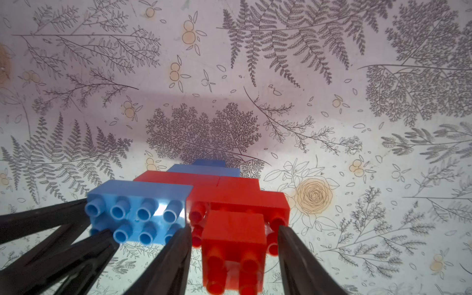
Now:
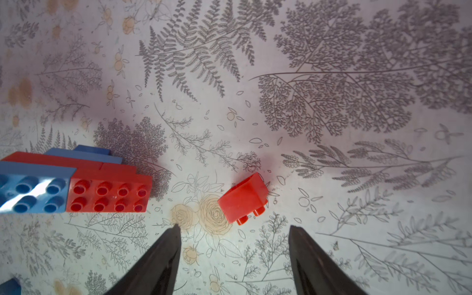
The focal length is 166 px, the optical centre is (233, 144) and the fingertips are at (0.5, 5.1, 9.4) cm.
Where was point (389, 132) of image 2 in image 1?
[464, 116]
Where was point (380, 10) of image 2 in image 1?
[470, 20]
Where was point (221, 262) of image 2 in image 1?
[316, 237]
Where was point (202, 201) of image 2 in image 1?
[300, 186]
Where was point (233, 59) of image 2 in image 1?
[343, 46]
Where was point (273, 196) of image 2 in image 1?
[371, 173]
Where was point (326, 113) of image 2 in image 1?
[421, 102]
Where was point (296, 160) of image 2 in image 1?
[393, 141]
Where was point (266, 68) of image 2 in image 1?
[375, 59]
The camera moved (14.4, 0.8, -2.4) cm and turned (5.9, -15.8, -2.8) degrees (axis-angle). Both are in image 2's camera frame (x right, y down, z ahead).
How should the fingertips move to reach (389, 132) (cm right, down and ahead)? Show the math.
Same point in image 1: (464, 116)
Lens distortion: small
With the camera's turn undone = (464, 116) rotated by (-5.9, 15.8, 2.8) degrees = (687, 141)
Disparity in x = 687 - 389 = 298 px
Pixels from centre = 687 - 233 = 454 px
Depth = (focal length * move right - pixels from centre * move ahead) / disparity = (166 * 14.4 - 454 * (-2.4)) / 298 = (2390.4 - (-1089.6)) / 298 = 3480 / 298 = 11.7 cm
Right of the camera = (x - centre x) * depth / focal length = (389 - 233) * 11.7 / 166 = 11.0 cm
Down from the camera = (y - centre y) * depth / focal length = (132 - 144) * 11.7 / 166 = -0.8 cm
Offset = (right, down, depth) - fingertips = (11.0, -0.8, 11.7) - (0.5, 5.1, 9.4) = (10.5, -5.9, 2.3) cm
Between the fingers? no
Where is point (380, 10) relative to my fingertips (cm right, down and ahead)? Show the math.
Same point in image 1: (470, 20)
Lens distortion: small, but non-square pixels can throw off triangulation
Estimated depth: about 11.6 cm
Right of the camera: about 10.3 cm
Down from the camera: about -8.8 cm
Offset = (right, down, depth) - fingertips = (10.3, -8.8, 11.6) - (0.5, 5.1, 9.4) = (9.8, -13.9, 2.2) cm
Between the fingers? no
